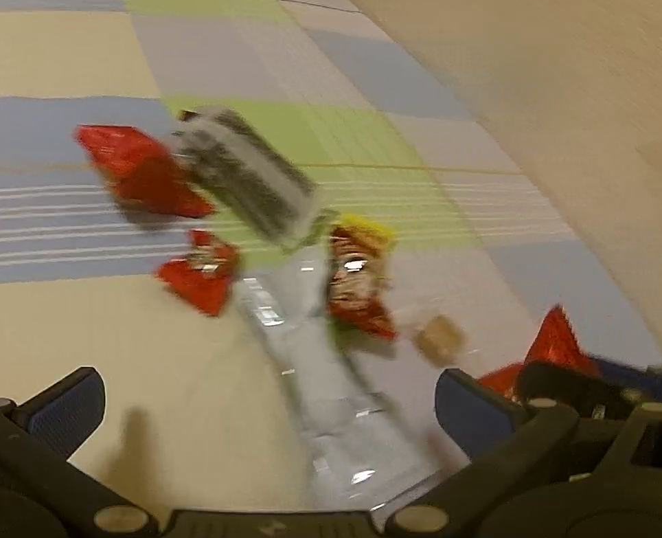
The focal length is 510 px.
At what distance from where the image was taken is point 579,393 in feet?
0.535

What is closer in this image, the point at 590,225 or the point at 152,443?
the point at 152,443

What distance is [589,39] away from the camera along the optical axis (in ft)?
1.144

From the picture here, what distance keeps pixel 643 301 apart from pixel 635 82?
0.549ft

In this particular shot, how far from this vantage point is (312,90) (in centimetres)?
38.4

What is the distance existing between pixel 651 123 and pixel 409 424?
0.957 feet

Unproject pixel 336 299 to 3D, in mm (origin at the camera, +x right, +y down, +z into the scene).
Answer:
(3, 13, 219)

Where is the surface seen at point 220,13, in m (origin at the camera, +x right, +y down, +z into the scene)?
(-0.099, -0.240, 0.431)

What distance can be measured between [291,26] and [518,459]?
1.546 ft

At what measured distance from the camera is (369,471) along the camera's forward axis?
180 millimetres

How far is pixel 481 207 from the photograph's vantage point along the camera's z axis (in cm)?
35.8

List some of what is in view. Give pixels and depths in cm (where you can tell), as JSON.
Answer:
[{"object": "long clear packet", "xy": [332, 398]}, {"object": "small red candy", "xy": [201, 270], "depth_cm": 21.4}, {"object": "small brown candy", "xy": [441, 339], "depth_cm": 24.2}, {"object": "larger red packet", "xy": [139, 172], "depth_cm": 21.0}, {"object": "wall", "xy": [594, 55], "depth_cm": 35.0}, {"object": "black-and-white packet", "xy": [248, 172], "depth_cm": 24.5}]

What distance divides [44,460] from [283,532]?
0.041 metres

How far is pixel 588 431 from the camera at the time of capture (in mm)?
88

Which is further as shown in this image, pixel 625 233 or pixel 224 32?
pixel 224 32

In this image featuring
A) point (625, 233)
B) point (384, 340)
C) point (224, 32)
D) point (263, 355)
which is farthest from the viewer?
point (224, 32)

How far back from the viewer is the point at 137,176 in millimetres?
211

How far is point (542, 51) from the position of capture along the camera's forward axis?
1.278ft
